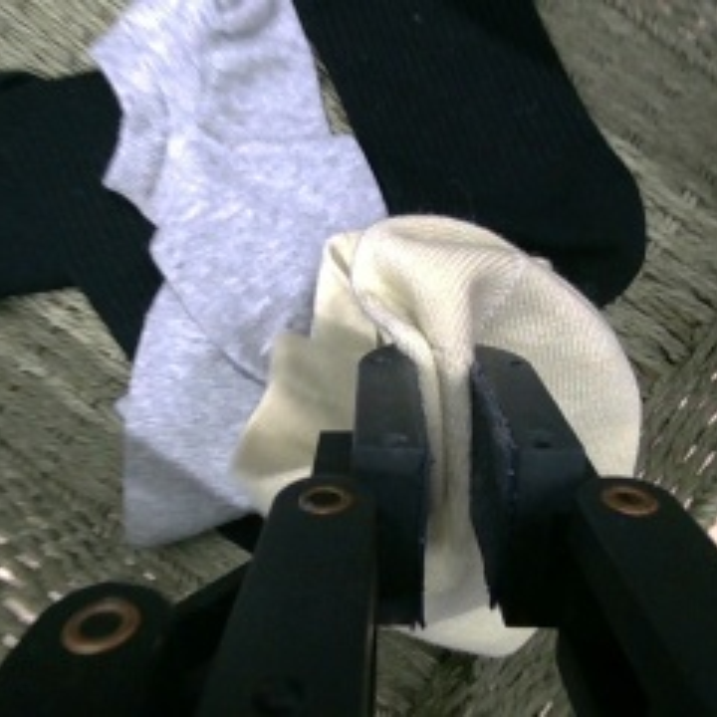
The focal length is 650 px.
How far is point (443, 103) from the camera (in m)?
0.214
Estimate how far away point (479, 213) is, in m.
0.214
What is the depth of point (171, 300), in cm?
20.4
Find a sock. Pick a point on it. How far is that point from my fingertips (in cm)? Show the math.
Where the fingertips would meet: at (432, 408), depth ≈ 11.2 cm
Sock: at (491, 156), depth ≈ 21.5 cm
Forward = object depth − fingertip depth = 21.5 − 11.2 = 10.3 cm
Right of the fingertips ≈ 2.8 cm
Down from the fingertips ≈ -7.6 cm
Total distance = √(forward² + right² + down²) = √(10.3² + 2.8² + (-7.6)²) = 13.1 cm
